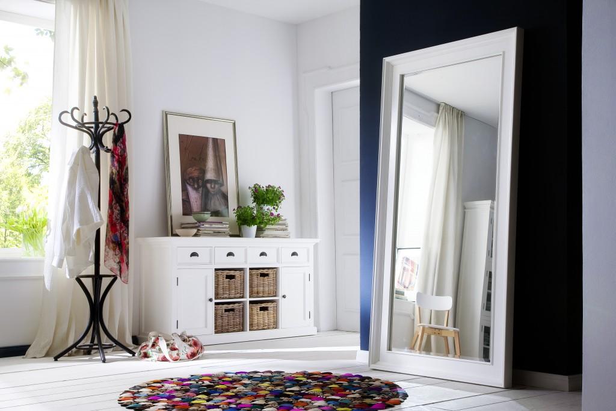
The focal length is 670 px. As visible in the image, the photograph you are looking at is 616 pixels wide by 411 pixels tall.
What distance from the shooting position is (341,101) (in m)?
6.40

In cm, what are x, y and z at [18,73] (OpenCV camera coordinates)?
(-223, -102, 514)

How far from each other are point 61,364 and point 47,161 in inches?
66.4

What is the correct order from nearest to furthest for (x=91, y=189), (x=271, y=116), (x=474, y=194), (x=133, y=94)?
(x=474, y=194) < (x=91, y=189) < (x=133, y=94) < (x=271, y=116)

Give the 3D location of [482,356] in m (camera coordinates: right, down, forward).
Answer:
(0.92, 0.79, 3.51)

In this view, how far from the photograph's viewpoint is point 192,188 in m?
5.66

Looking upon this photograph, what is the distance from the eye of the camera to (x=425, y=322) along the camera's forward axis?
3.78 m

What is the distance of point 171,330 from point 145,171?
1334 mm

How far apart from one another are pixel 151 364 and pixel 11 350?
1174 millimetres

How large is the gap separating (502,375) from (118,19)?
12.7 feet

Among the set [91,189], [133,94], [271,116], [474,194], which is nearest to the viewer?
[474,194]

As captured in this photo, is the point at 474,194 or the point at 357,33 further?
the point at 357,33

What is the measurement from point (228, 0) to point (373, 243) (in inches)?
114

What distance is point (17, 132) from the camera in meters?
5.13

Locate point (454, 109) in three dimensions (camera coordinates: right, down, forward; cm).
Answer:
(83, -54, 377)

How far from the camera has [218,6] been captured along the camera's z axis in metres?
6.09

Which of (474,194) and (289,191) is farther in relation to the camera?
(289,191)

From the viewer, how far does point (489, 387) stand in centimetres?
343

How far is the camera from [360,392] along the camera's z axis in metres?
3.25

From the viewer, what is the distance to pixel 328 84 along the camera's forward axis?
6.32 metres

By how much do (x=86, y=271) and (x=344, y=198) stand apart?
2507 millimetres

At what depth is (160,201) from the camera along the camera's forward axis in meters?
5.55
